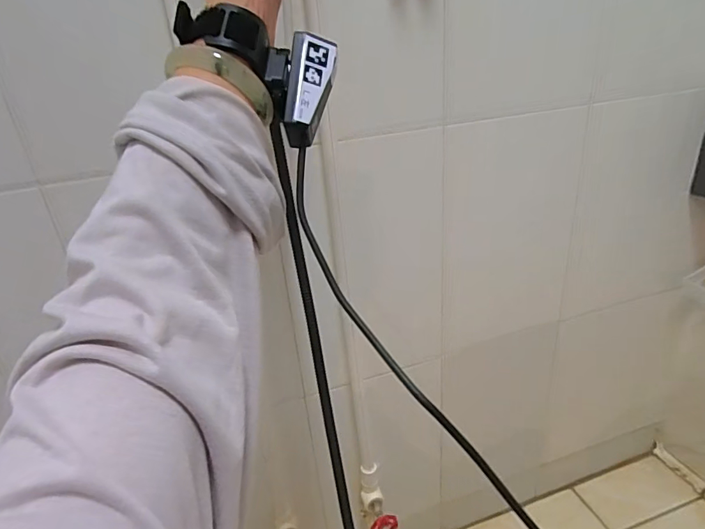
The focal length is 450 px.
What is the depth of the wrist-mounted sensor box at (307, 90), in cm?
30.2
